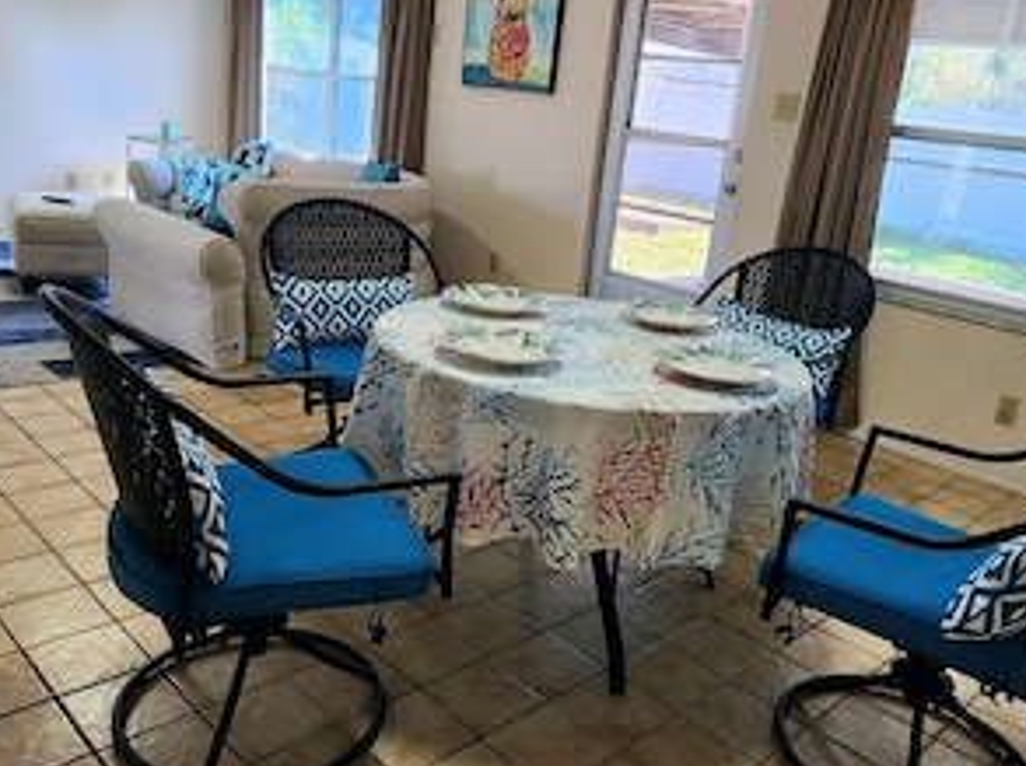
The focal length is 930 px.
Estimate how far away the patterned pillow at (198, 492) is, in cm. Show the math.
Edges: (185, 423), (218, 583)
Actual size ≈ 25.7 cm
Size in the image = √((218 − 185)² + (583 − 423)²) = 163 px
Distance = focal length × actual size ÷ size in the image = 930 × 25.7 ÷ 163 = 146.6 cm
